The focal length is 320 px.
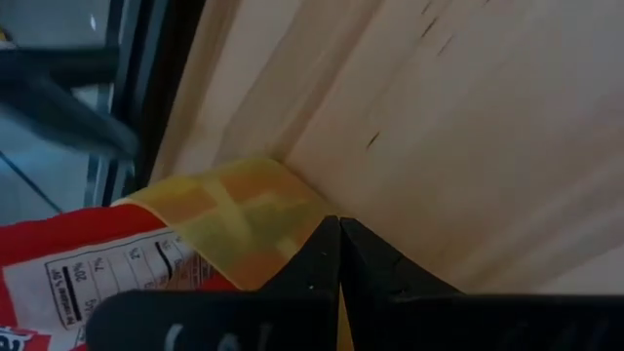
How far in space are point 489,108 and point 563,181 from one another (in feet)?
0.107

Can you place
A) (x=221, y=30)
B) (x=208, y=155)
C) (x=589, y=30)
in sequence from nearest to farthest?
(x=589, y=30), (x=221, y=30), (x=208, y=155)

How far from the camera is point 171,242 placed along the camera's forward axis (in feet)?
0.387

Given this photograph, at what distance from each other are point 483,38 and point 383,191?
2.45 inches

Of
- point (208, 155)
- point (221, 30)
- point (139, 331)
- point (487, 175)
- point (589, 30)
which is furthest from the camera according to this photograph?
point (208, 155)

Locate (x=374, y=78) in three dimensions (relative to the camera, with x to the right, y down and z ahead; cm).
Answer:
(2.1, -3.6, 11.2)

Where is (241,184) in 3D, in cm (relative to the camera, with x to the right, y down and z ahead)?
(-3.2, 0.3, 13.7)

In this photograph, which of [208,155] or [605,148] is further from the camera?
[208,155]

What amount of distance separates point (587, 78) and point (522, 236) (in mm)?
54

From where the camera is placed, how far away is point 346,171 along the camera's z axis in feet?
0.429

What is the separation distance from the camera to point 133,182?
178 millimetres

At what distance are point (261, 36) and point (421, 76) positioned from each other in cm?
6.3

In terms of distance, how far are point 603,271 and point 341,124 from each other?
10.2cm

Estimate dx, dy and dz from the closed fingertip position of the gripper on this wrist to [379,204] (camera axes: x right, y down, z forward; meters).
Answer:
(0.017, -0.009, 0.021)

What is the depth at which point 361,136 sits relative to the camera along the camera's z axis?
4.82 inches

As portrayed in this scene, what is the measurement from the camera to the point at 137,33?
13.5cm

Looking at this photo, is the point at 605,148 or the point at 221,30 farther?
the point at 221,30

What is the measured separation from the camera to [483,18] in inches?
3.62

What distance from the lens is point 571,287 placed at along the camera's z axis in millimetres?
110

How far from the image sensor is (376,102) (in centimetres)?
11.5

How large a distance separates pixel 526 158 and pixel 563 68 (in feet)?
0.091

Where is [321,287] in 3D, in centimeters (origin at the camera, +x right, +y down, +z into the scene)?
(0.1, 2.1, 6.1)

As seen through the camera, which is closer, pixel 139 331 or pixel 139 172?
pixel 139 331

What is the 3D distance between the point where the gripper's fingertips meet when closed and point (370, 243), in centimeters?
2.7

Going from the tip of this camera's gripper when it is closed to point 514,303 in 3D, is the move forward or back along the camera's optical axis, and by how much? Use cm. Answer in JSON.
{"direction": "back", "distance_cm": 7.5}

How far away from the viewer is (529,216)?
0.352ft

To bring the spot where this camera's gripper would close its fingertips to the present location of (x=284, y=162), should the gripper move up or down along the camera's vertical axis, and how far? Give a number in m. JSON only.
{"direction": "up", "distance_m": 0.027}
